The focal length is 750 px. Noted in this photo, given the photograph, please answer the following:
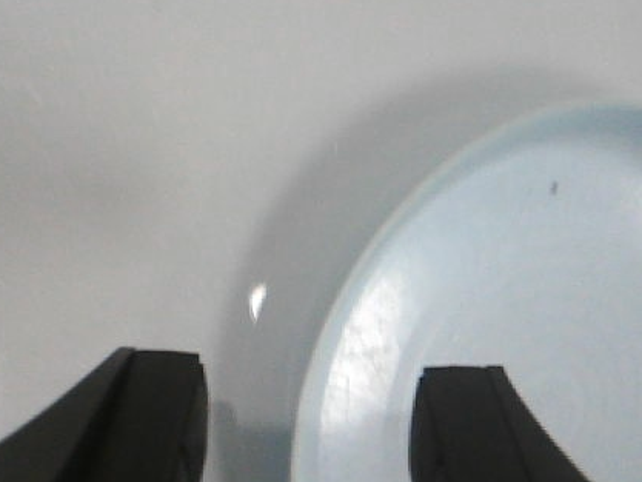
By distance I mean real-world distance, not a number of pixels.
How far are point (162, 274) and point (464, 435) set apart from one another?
0.114 metres

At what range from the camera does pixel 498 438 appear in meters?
0.095

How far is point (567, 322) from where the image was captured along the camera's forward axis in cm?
24.4

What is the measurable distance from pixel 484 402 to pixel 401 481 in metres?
0.132

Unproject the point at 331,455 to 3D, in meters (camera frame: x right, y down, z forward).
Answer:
(0.003, 0.061, 0.216)

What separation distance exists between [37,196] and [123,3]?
0.049 m

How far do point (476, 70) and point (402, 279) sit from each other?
0.064m

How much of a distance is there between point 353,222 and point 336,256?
0.011 m

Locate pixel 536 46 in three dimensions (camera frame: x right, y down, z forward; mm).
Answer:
(64, -58, 224)

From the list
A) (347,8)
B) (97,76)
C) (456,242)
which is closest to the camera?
(97,76)

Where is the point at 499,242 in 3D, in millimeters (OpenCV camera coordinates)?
(54, 0, 229)

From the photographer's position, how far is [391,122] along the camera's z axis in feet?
0.689

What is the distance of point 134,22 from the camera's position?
18.0 cm

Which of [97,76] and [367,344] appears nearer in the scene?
[97,76]

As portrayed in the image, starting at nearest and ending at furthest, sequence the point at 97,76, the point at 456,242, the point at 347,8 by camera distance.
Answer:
the point at 97,76 → the point at 347,8 → the point at 456,242

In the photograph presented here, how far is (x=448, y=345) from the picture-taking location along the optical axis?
8.94 inches

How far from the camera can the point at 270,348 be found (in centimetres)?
20.6

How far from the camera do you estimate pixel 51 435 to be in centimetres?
8.8

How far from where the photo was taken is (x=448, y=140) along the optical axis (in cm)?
21.7

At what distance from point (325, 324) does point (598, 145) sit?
10.6 cm

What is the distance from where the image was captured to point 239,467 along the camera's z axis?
0.207m

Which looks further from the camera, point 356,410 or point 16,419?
point 356,410

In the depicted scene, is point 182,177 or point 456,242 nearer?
point 182,177
